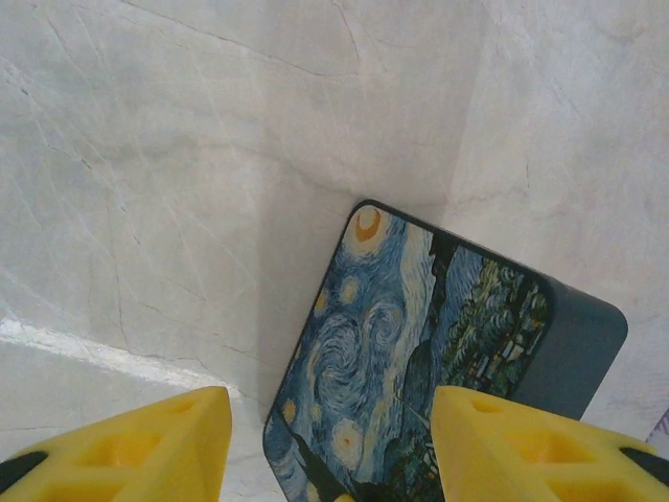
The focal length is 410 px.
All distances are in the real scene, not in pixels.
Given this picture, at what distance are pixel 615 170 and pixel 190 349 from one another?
366 mm

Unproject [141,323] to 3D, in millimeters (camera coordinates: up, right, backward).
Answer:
(-36, -95, -207)

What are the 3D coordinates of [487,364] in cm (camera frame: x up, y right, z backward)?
(-4.3, 6.2, -15.8)

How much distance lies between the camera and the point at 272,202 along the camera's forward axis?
0.709 ft

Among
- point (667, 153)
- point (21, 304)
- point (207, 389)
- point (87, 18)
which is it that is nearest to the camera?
point (207, 389)

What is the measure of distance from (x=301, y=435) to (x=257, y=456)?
0.066m

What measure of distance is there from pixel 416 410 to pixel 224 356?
115 millimetres

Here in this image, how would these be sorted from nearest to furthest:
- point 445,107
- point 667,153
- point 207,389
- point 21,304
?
point 207,389
point 21,304
point 445,107
point 667,153

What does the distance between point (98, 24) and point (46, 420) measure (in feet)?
0.606

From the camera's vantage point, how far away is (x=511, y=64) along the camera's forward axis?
0.257m

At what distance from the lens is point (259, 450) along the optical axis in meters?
0.273

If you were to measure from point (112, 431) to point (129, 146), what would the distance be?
140mm

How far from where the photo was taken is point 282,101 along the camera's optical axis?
0.200 meters

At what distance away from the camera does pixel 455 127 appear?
25.4 cm

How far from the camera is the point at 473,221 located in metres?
0.290

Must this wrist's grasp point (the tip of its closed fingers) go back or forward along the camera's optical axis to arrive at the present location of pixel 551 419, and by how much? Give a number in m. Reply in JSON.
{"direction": "back", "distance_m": 0.021}

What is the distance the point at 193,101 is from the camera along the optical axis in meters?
0.182

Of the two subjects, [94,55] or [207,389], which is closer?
[207,389]

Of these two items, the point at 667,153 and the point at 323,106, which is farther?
the point at 667,153

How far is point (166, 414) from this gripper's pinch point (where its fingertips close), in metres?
0.036

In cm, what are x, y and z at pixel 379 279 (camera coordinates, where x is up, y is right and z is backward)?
(-1.4, 2.7, -21.4)

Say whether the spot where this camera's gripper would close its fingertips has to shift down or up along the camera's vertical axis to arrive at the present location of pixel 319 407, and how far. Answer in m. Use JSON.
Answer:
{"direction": "down", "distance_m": 0.049}

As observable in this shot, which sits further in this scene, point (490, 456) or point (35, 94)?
point (35, 94)

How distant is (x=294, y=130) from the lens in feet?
0.682

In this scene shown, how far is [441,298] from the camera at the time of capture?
18.3 centimetres

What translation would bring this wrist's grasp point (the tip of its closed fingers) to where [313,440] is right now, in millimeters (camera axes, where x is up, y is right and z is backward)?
(-66, -9, -127)

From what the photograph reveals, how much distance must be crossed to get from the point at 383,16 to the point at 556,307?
0.163 meters
